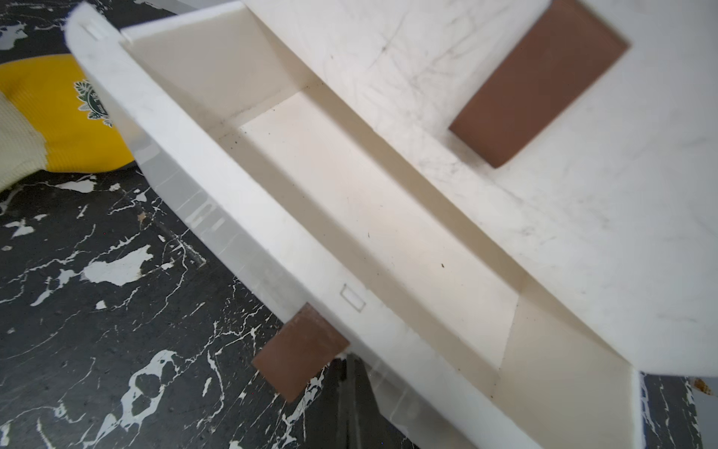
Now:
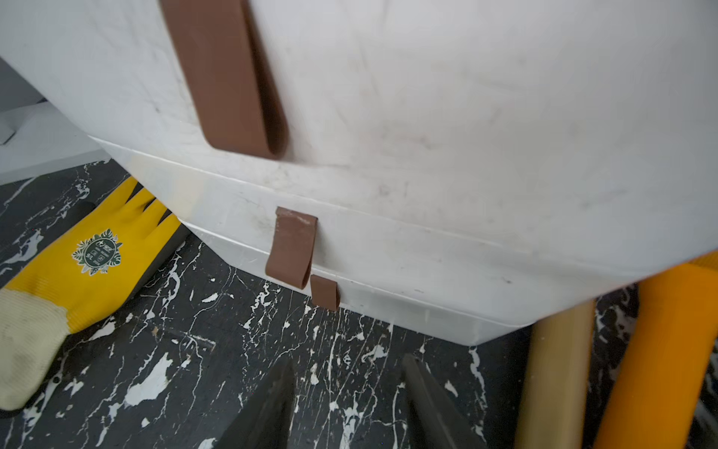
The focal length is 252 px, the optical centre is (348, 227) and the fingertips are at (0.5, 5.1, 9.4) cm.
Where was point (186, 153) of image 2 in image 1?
[361, 94]
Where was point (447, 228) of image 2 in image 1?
[545, 281]
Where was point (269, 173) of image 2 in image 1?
[435, 161]
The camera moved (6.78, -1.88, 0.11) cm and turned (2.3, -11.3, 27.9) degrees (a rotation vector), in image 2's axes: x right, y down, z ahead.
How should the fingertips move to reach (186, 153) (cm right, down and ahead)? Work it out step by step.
Match in image 1: (361, 94)
Lens distortion: small
With the camera's turn undone = (361, 94) rotated by (-2.3, 11.3, -27.9) degrees = (348, 103)
Parallax in x = 348 − 186 = 162 px
Pixels from centre = 348 − 348 = 0 px
Depth = (focal length × move right − pixels from centre × move ahead) / parallax = (252 × 6.78 − 0 × 0.11) / 162 = (1708.56 − 0) / 162 = 1708.56 / 162 = 10.5 cm
Right of the camera ≈ -6.7 cm
Down from the camera ≈ -2.9 cm
From the fingertips = (right, down, depth) − fingertips = (-6.7, -2.9, 10.5) − (0.5, 5.1, 9.4) = (-7.2, -8.0, 1.1) cm
If I closed now, would that point be between the fingertips? no
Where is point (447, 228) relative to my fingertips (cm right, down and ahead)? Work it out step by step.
Match in image 1: (545, 281)
Lens distortion: small
With the camera's turn undone = (545, 281) rotated by (-2.3, 11.3, -27.9) degrees = (646, 170)
Parallax in x = 646 − 447 = 199 px
Pixels from centre = 646 − 348 = 298 px
Depth = (focal length × move right − pixels from centre × move ahead) / parallax = (252 × 6.78 − 298 × 0.11) / 199 = (1708.56 − 32.78) / 199 = 1675.78 / 199 = 8.4 cm
Right of the camera = (x − centre x) × depth / focal length = (447 − 348) × 8.4 / 252 = 3.3 cm
Down from the camera = (y − centre y) × depth / focal length = (228 − 227) × 8.4 / 252 = 0.0 cm
From the fingertips = (right, down, depth) − fingertips = (3.3, 0.0, 8.4) − (0.5, 5.1, 9.4) = (2.8, -5.1, -1.0) cm
If I closed now, would that point be between the fingertips? no
